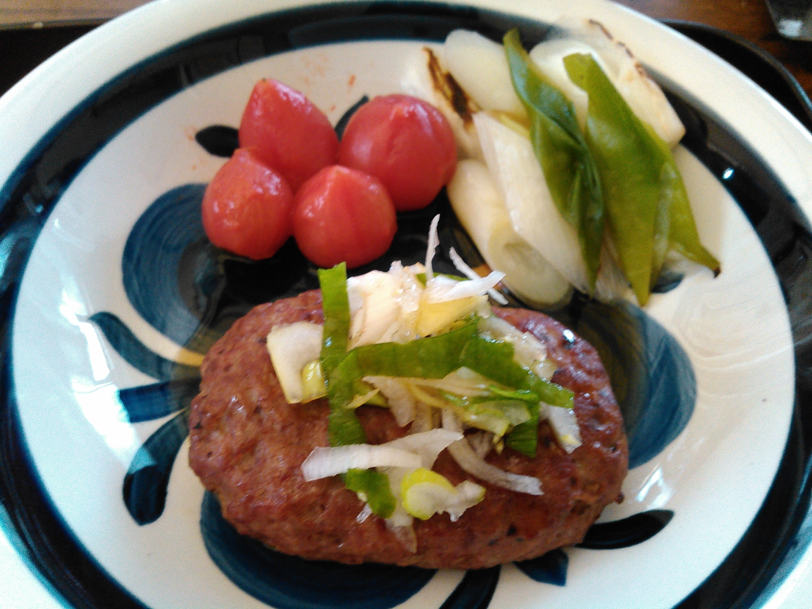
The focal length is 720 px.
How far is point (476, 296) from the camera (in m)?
0.150
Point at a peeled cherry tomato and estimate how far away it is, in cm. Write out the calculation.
Pixel: (401, 147)
Edges: (355, 112), (446, 182)
Size in the image = √((446 − 355)² + (182 − 112)²) = 115 px
Actual size ≈ 3.2 cm
Distance from the camera = focal length × actual size / size in the image = 720 × 3.2 / 115 = 20.0 cm
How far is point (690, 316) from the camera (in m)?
0.191
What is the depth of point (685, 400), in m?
0.179
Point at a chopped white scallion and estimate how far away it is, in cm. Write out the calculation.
Pixel: (530, 198)
Edges: (480, 112), (585, 292)
Size in the image = √((585 − 480)² + (292 − 112)²) = 208 px
Actual size ≈ 5.7 cm
Distance from the camera = focal length × actual size / size in the image = 720 × 5.7 / 208 = 19.7 cm
